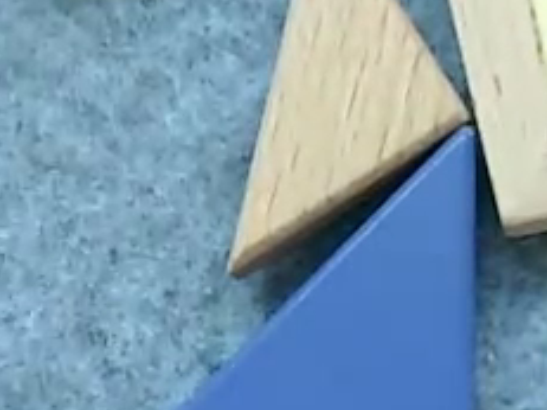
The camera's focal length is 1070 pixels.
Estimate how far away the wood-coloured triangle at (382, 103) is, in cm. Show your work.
Actual size ≈ 2.3 cm
Edges: (273, 78), (464, 123)
Size in pixels = √((464 - 273)² + (123 - 78)²) = 196 px
Distance = focal length · actual size / size in pixels = 1070 · 2.3 / 196 = 12.6 cm
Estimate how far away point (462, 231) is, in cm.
12.3
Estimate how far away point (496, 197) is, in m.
0.130
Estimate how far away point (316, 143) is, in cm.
12.5
